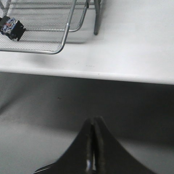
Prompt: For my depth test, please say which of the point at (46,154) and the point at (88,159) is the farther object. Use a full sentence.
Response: Of the point at (46,154) and the point at (88,159), the one farther from the camera is the point at (46,154).

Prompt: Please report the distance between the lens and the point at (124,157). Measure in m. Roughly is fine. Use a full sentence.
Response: Looking through the camera, the point at (124,157) is about 0.07 m away.

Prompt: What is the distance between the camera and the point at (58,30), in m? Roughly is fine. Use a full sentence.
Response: The distance between the camera and the point at (58,30) comes out to 0.43 m.

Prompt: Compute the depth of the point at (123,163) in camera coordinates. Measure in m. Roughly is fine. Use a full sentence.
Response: Along the camera's viewing axis, the point at (123,163) is 0.07 m out.

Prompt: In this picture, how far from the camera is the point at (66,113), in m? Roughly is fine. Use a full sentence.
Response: From where the picture was taken, the point at (66,113) is about 1.20 m away.

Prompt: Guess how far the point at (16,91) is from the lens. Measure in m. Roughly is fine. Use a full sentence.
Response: Measured from the camera, the point at (16,91) is 1.36 m away.

